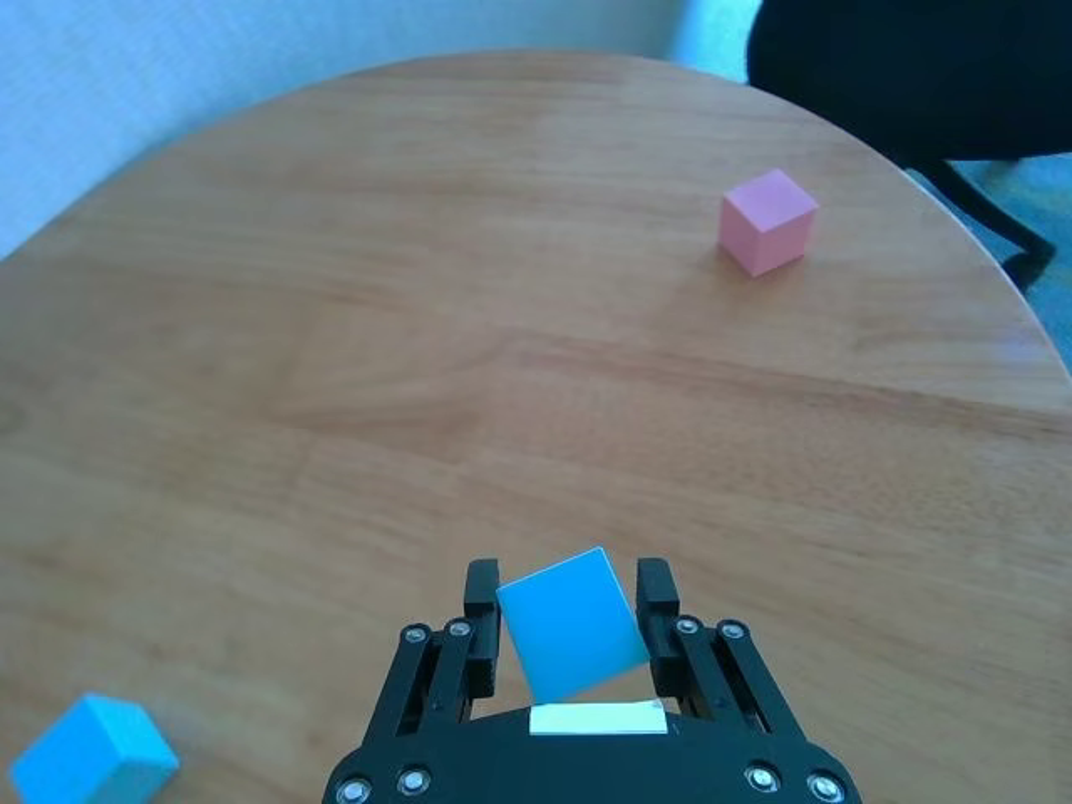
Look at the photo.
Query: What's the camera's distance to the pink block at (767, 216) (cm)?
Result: 29.0 cm
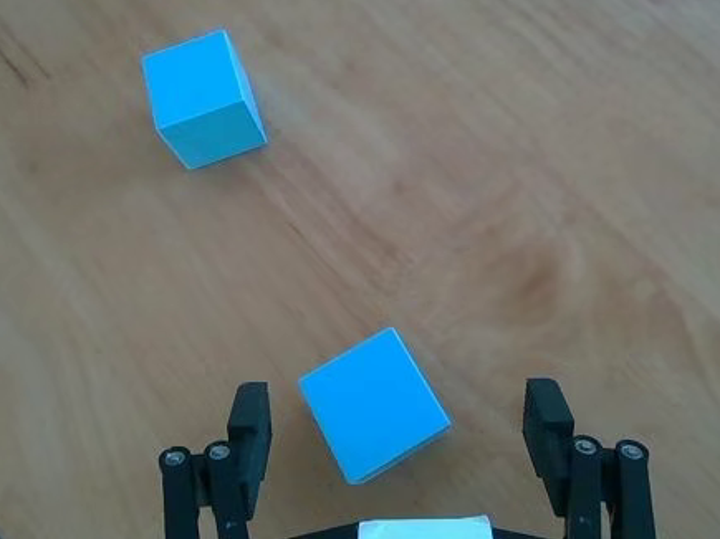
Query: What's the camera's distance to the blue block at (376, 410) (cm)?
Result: 16.8 cm
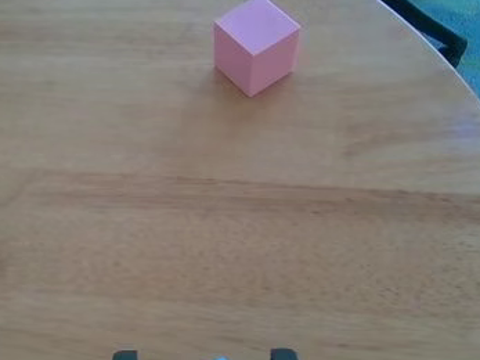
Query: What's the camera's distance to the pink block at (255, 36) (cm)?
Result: 25.7 cm
